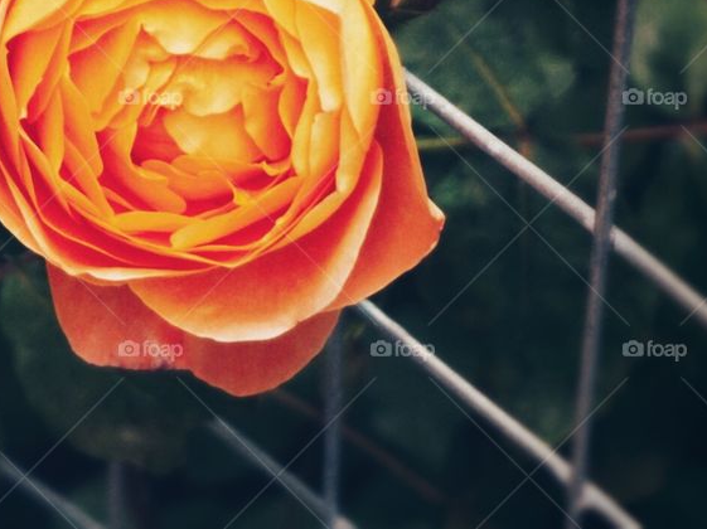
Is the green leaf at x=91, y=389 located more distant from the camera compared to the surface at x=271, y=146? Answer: Yes.
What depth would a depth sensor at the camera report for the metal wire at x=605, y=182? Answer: The depth is 281 millimetres.
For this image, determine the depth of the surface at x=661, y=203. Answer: It's roughly 291 millimetres from the lens.
